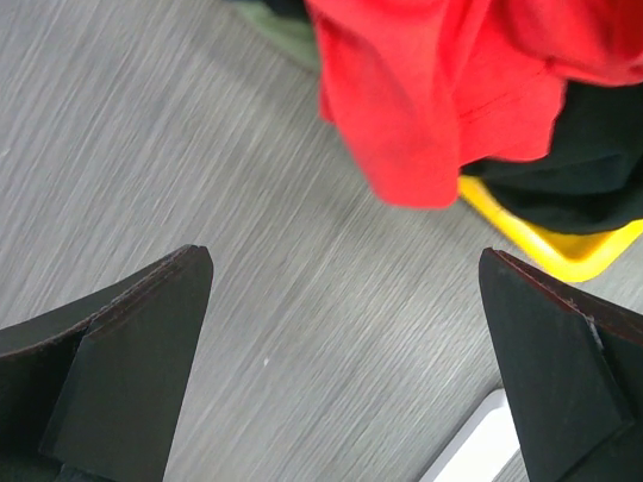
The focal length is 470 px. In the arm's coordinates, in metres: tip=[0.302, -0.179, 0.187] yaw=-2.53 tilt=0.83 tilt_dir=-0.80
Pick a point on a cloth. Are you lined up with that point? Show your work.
Cloth: pixel (637, 149)
Spot straight below the gripper: (389, 210)
Offset right in the image ≈ 0.119 m
Offset up in the image ≈ 0.037 m
Image right, in the arm's axes = (cos(yaw), sin(yaw)) = (cos(-2.53), sin(-2.53)) = (-0.819, -0.574)
Image up, in the arm's axes = (-sin(yaw), cos(yaw)) = (0.574, -0.819)
Move = offset right × image right + offset up × image up = 0.119 × (-0.819, -0.574) + 0.037 × (0.574, -0.819) = (-0.076, -0.099) m
New position = tip + move = (0.302, -0.179) + (-0.076, -0.099) = (0.226, -0.278) m
Length of the move = √((-0.076)² + (-0.099)²) = 0.125 m
Lined up (within 0.02 m)? 0.125 ≥ 0.02, so no
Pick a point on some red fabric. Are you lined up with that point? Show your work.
Red fabric: pixel (457, 18)
Spot straight below the gripper: (389, 210)
Offset right in the image ≈ 0.036 m
Offset up in the image ≈ 0.083 m
Image right, in the arm's axes = (cos(yaw), sin(yaw)) = (cos(-2.53), sin(-2.53)) = (-0.819, -0.574)
Image up, in the arm's axes = (-sin(yaw), cos(yaw)) = (0.574, -0.819)
Move = offset right × image right + offset up × image up = 0.036 × (-0.819, -0.574) + 0.083 × (0.574, -0.819) = (0.018, -0.089) m
New position = tip + move = (0.302, -0.179) + (0.018, -0.089) = (0.320, -0.268) m
Length of the move = √(0.018² + (-0.089)²) = 0.091 m
Lined up (within 0.02 m)? 0.091 ≥ 0.02, so no
